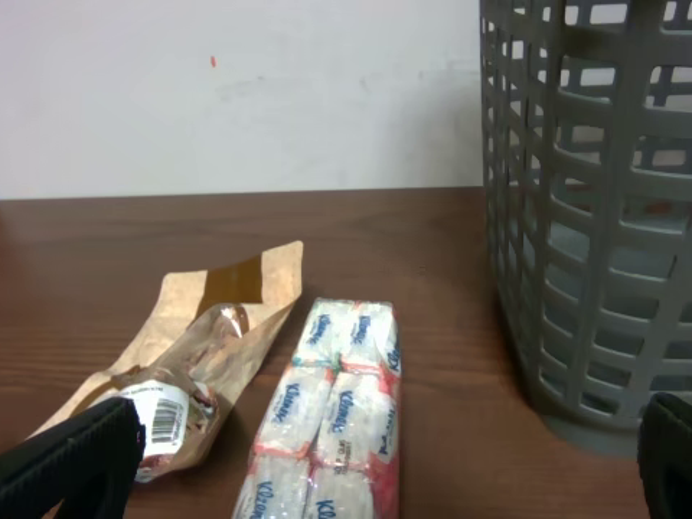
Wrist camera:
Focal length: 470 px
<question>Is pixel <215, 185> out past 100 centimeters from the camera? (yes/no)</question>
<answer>no</answer>
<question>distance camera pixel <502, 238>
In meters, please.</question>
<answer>~0.314 meters</answer>
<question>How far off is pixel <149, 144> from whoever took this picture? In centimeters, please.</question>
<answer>~61.8 centimeters</answer>
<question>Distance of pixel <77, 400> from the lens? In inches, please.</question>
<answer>~12.8 inches</answer>
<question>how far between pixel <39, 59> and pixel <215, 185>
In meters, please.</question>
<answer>~0.248 meters</answer>
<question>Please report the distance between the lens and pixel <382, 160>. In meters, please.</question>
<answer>~0.605 meters</answer>
